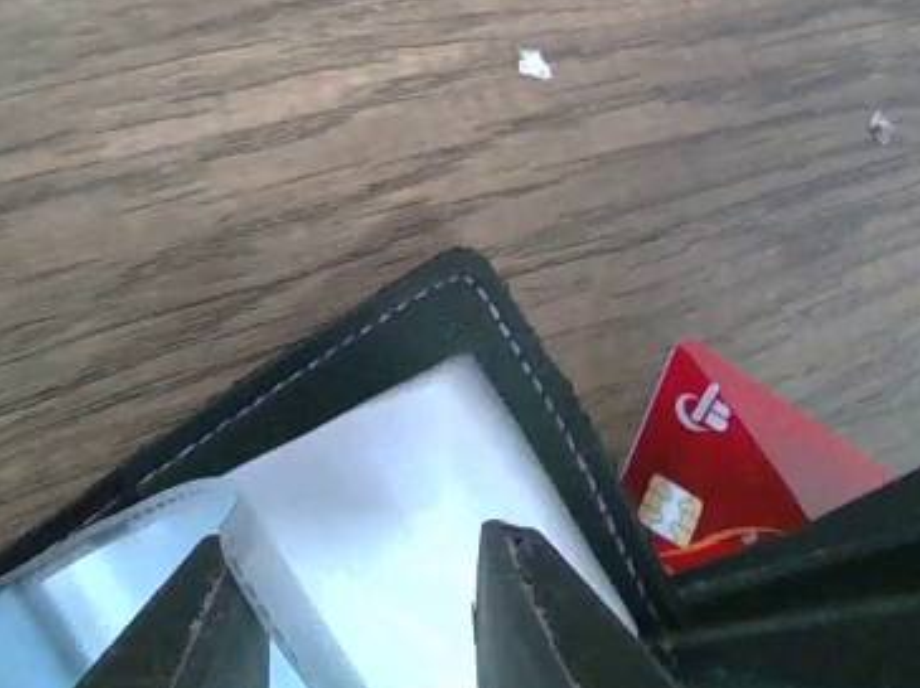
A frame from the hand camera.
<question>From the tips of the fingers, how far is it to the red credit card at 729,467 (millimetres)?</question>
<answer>90</answer>
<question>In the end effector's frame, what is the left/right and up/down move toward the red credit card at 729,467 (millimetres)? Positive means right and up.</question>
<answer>(59, -33)</answer>
